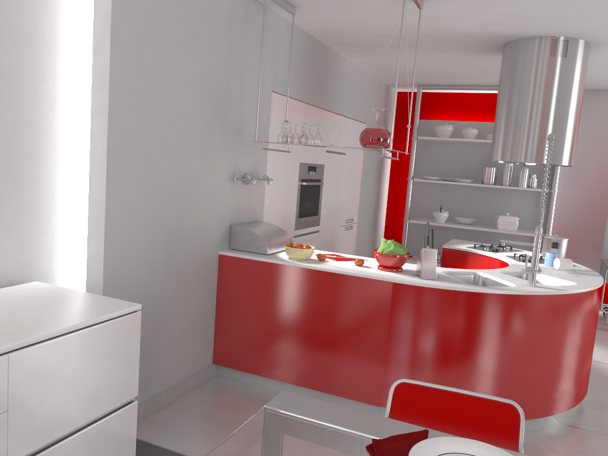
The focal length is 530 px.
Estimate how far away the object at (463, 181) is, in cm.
631.1
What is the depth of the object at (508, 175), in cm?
612.5
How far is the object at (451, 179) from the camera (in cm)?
659.2
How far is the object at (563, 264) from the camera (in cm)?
376.2
